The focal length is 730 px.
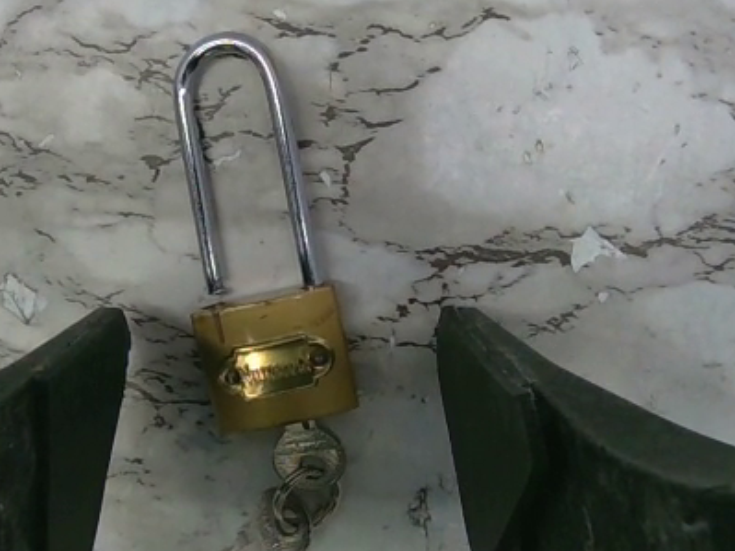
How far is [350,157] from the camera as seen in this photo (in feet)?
0.493

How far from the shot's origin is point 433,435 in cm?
15.9

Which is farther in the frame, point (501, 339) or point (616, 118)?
point (616, 118)

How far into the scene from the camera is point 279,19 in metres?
0.146

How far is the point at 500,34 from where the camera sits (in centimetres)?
14.6

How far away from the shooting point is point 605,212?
152mm

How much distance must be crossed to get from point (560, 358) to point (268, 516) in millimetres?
72

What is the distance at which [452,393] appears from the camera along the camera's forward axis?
0.138m

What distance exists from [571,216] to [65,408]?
0.103 m

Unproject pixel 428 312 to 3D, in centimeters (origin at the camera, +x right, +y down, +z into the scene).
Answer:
(1.3, 0.8, 15.5)

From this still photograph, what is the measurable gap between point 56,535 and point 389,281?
7.9 centimetres

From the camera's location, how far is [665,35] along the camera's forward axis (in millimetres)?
146

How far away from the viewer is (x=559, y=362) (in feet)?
0.512

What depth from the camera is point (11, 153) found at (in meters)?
0.151

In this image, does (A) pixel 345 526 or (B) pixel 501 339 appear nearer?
(B) pixel 501 339

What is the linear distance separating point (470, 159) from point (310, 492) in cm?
7.9

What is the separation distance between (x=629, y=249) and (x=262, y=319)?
0.250 feet

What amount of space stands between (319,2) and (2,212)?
0.082 m

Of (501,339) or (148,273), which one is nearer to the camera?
(501,339)

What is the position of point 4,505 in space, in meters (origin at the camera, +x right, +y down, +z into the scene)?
(-0.044, 0.028, 0.086)

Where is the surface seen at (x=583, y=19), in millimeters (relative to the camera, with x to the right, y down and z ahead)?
(43, -52, 146)
